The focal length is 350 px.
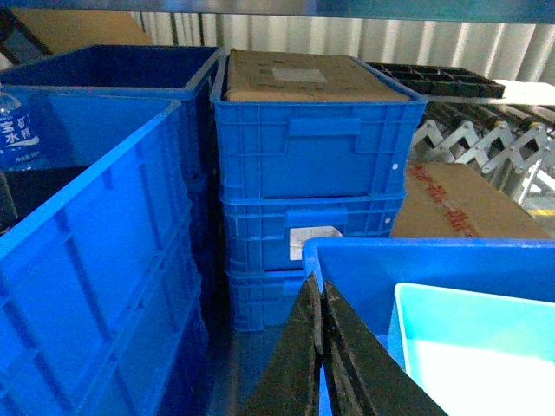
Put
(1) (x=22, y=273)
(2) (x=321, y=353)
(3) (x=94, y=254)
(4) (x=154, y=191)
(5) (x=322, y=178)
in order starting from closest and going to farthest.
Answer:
(2) (x=321, y=353) → (1) (x=22, y=273) → (3) (x=94, y=254) → (4) (x=154, y=191) → (5) (x=322, y=178)

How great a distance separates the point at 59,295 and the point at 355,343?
0.252m

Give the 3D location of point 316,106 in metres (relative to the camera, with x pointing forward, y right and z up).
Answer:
(0.500, 0.044, 0.157)

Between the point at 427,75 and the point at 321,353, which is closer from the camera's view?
the point at 321,353

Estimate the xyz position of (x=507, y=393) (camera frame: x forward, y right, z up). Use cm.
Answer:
(45.1, 28.4, -22.8)

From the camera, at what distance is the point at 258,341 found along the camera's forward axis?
0.726 metres

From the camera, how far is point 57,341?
254 millimetres

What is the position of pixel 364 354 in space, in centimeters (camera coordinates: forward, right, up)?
(7.2, 1.6, -2.8)

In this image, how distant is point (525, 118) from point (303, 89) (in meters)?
0.868

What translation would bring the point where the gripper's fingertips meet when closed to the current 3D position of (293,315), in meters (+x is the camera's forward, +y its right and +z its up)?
(-0.017, -0.007, -0.001)

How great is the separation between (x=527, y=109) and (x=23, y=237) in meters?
1.378

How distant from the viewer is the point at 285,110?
1.641 ft

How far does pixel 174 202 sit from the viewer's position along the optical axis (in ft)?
1.581

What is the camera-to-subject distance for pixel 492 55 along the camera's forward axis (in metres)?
1.450

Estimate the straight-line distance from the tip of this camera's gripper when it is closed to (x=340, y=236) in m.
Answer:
0.524

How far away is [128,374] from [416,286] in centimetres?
35.9

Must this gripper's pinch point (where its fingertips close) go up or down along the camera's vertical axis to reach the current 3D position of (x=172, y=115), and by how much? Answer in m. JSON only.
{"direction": "up", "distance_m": 0.149}

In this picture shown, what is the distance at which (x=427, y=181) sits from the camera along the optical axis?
0.947m

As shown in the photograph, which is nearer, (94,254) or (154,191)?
(94,254)

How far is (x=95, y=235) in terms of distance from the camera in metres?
0.289

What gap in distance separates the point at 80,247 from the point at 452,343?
491 millimetres

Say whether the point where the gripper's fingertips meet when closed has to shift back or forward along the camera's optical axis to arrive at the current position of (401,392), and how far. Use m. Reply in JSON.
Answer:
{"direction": "back", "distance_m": 0.036}

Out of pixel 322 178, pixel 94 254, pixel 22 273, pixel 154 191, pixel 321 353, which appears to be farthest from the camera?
pixel 322 178

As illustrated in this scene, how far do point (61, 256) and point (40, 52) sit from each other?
998 mm

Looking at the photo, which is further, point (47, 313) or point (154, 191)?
point (154, 191)

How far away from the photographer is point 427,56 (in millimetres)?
1480

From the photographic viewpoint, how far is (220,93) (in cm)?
51.2
